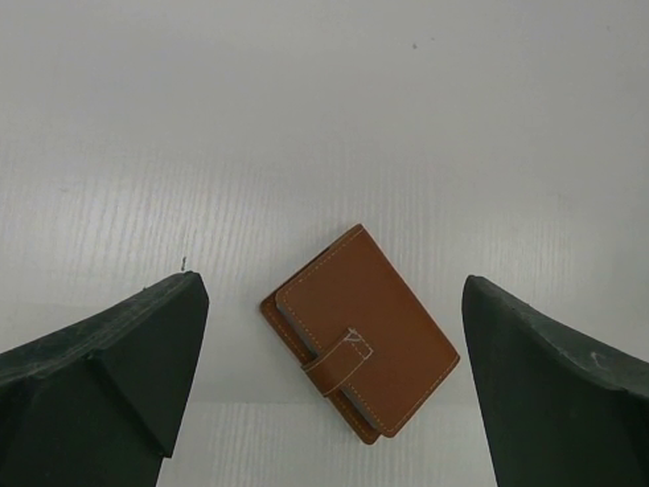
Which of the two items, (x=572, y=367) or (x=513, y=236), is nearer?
(x=572, y=367)

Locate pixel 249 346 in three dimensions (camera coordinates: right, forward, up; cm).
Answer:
(-4.2, 29.8, -5.7)

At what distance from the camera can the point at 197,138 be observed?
302 mm

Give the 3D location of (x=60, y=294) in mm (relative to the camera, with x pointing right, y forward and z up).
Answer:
(-136, 276, -26)

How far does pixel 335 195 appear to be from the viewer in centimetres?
32.0

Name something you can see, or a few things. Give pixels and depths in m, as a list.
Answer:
- card holder (361, 350): 0.289 m

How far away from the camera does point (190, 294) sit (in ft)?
0.460

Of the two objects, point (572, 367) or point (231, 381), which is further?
point (231, 381)

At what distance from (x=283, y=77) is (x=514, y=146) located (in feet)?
0.542

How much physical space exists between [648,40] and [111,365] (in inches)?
18.14

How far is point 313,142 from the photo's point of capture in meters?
0.319

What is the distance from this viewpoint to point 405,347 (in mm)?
301

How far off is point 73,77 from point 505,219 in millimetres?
277

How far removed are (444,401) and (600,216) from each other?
177 millimetres

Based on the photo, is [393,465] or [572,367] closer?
[572,367]

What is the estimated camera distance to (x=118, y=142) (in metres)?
0.291

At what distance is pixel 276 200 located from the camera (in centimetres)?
31.0

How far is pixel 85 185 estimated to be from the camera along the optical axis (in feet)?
0.933
